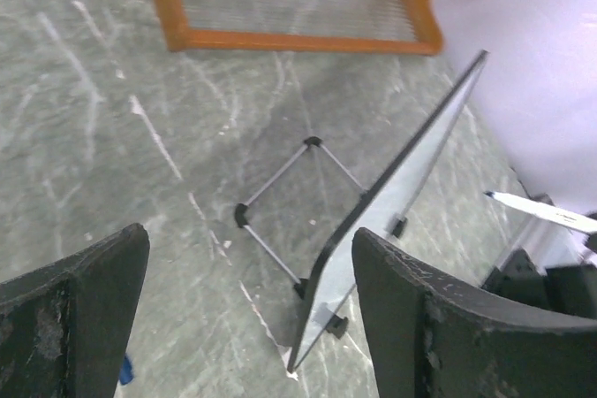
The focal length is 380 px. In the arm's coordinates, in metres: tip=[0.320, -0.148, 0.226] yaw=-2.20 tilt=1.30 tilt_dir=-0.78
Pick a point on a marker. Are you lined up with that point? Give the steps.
Marker: pixel (570, 220)
Going straight down, the gripper lands at: (136, 290)
Gap right in the image: about 0.215 m
Gap up in the image: about 0.032 m
Image right, in the arm's axes = (cos(yaw), sin(yaw)) = (cos(-2.20), sin(-2.20)) = (-0.589, -0.808)
Image up, in the arm's axes = (-sin(yaw), cos(yaw)) = (0.808, -0.589)
Move = gap right * image right + gap up * image up = 0.215 * (-0.589, -0.808) + 0.032 * (0.808, -0.589) = (-0.101, -0.193) m
Goal = tip + move = (0.320, -0.148) + (-0.101, -0.193) = (0.219, -0.341) m
Length of the move = sqrt((-0.101)^2 + (-0.193)^2) = 0.218 m
Lined up (within 0.02 m)? 0.218 >= 0.02, so no
